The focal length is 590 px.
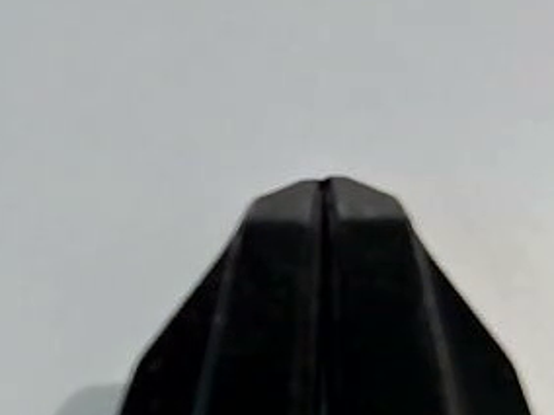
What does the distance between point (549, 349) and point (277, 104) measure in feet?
0.228

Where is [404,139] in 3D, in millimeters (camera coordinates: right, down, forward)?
(25, -14, 116)

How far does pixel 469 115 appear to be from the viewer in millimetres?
116

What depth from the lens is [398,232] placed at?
78 mm

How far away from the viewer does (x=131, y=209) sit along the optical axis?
0.117 metres

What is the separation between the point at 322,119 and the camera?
12.1cm

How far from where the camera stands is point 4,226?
0.393 feet

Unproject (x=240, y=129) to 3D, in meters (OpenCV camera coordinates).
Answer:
(-0.007, -0.016, 0.123)

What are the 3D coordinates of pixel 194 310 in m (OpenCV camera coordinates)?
(-0.010, 0.012, 0.072)

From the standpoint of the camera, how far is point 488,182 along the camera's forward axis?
10.8 centimetres

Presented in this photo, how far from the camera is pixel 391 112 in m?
0.119

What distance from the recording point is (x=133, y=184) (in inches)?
4.73

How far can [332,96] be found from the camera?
12.4 cm
